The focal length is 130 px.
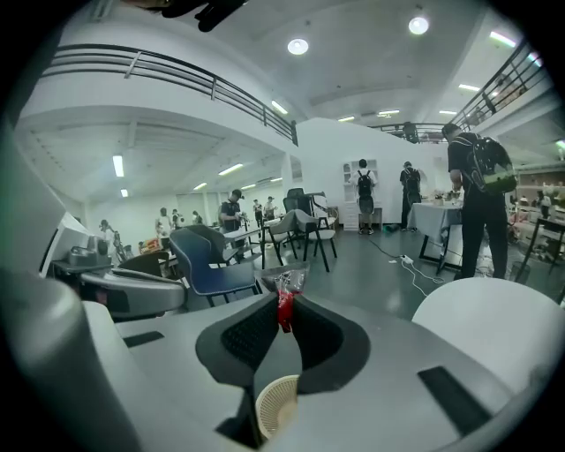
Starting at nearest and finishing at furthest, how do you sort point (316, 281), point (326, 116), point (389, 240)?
point (316, 281), point (389, 240), point (326, 116)

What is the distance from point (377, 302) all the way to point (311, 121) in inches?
212.30

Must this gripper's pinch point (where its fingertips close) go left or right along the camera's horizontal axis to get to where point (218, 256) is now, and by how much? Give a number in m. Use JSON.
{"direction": "left", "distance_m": 0.650}

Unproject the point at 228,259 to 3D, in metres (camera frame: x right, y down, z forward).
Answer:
(-0.593, 0.336, 1.324)

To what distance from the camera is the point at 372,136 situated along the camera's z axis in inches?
122.75

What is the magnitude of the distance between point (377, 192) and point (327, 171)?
1.69 meters

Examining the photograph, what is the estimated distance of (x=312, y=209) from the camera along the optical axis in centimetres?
322.5

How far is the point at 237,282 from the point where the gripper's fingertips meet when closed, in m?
0.86

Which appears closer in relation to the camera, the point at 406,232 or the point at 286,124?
the point at 406,232

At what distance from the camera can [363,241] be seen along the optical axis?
102.37 inches

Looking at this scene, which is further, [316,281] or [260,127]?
[260,127]

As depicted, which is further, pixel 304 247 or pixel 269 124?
pixel 269 124

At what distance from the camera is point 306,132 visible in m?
4.16

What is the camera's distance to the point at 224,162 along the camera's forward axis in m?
4.08

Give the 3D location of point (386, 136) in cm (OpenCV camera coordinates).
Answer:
(303.8, -274.6, 294.3)

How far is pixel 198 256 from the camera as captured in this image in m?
0.95

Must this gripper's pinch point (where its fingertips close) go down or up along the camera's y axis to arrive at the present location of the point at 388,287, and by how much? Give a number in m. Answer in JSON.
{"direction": "down", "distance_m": 0.567}

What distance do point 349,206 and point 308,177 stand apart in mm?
1766

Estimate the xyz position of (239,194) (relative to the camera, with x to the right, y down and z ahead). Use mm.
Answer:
(-954, -712, 2712)

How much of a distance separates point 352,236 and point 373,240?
566 mm

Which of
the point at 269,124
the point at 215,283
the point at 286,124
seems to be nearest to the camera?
the point at 215,283

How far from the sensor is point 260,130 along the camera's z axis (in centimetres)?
271.3

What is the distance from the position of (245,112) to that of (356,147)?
3.27 metres

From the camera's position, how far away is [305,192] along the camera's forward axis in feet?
15.21

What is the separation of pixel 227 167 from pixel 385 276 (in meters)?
5.34

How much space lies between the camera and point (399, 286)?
108.1 centimetres

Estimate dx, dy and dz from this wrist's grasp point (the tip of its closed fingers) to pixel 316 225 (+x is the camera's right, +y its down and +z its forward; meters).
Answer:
(0.398, -0.084, 1.498)
